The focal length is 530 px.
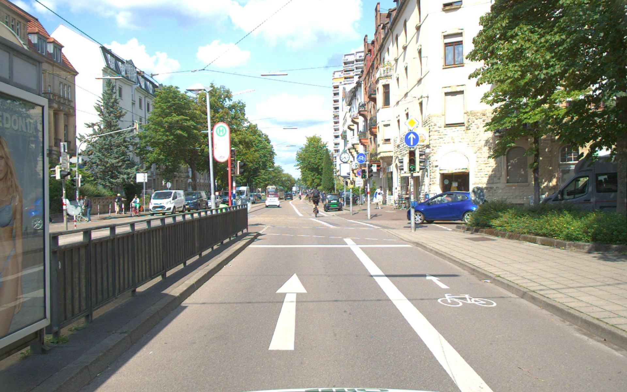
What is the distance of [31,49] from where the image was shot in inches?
168

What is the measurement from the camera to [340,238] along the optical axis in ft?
57.6

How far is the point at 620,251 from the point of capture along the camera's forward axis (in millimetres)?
10830

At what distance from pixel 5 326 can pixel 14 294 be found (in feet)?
0.74

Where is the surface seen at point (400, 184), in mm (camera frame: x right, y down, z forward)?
(6870, -673, 44185)

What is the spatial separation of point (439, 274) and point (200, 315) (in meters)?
5.12

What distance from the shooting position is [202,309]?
22.3ft

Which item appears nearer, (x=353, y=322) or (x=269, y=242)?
(x=353, y=322)

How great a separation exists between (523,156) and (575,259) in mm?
21732

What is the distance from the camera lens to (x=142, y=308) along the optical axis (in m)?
6.19

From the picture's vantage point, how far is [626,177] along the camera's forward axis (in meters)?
17.3

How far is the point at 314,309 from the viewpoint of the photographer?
685 cm

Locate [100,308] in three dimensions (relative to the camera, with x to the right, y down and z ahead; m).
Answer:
(-2.42, 1.22, 5.84)

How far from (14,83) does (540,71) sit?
11867 millimetres

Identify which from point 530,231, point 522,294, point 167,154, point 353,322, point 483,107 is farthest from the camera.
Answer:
point 167,154

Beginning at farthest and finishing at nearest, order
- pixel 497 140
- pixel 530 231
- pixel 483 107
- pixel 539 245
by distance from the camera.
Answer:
pixel 483 107 → pixel 497 140 → pixel 530 231 → pixel 539 245

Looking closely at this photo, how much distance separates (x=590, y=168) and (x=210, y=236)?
13.3 metres

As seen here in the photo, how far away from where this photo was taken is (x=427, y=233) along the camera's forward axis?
737 inches

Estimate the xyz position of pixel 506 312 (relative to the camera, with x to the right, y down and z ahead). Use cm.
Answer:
(241, 147, 679)

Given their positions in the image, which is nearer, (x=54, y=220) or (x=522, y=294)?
(x=54, y=220)

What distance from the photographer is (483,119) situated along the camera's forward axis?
104 feet

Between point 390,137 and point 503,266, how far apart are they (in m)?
37.8
